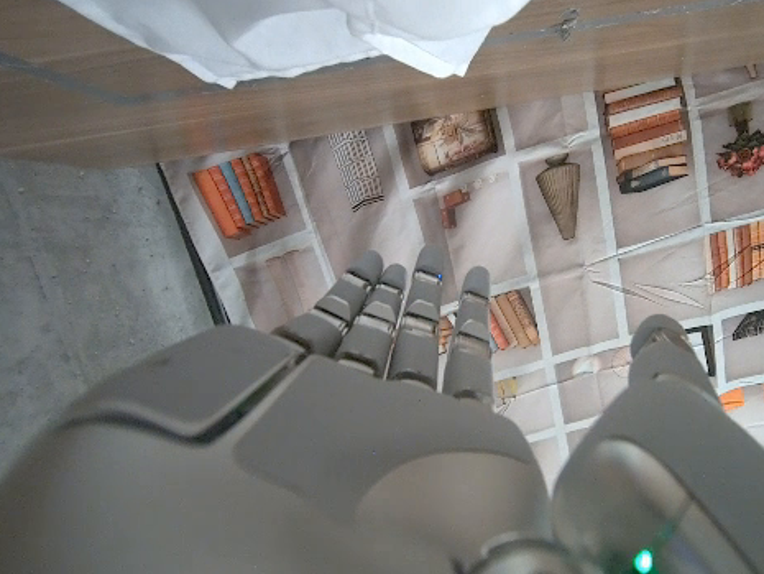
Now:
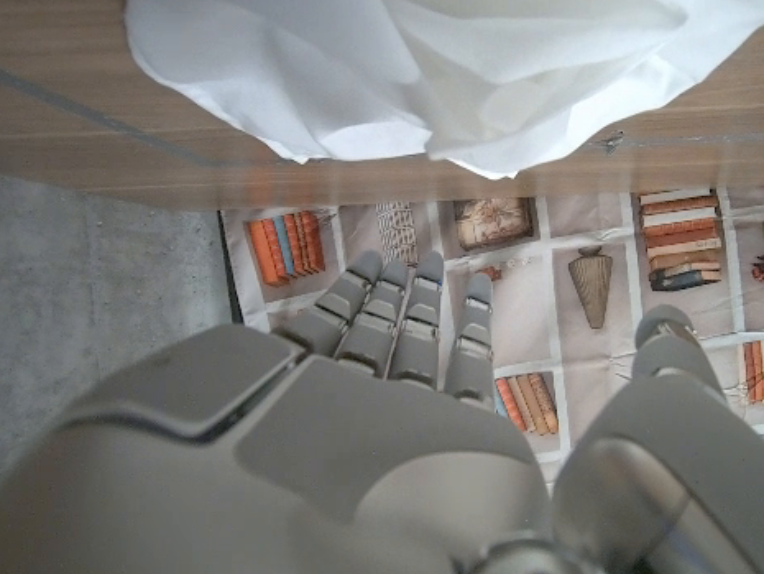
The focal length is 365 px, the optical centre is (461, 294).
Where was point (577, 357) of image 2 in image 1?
[552, 270]
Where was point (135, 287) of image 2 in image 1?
[82, 256]
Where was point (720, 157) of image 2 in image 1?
[682, 35]
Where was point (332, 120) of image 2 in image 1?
[242, 14]
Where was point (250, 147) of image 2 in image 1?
[165, 72]
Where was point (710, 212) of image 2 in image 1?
[675, 104]
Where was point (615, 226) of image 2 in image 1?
[580, 130]
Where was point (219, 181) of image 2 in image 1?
[145, 124]
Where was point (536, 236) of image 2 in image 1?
[501, 150]
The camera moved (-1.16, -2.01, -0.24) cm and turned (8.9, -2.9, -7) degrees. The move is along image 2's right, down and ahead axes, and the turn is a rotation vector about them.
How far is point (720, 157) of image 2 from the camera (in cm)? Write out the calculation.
In image 1: (682, 35)
Lens distortion: small, but non-square pixels can throw off triangulation
Depth ≈ 44.4 cm
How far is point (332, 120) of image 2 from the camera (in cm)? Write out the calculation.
In image 1: (242, 14)
Lens distortion: small, but non-square pixels can throw off triangulation
Depth ≈ 22.1 cm
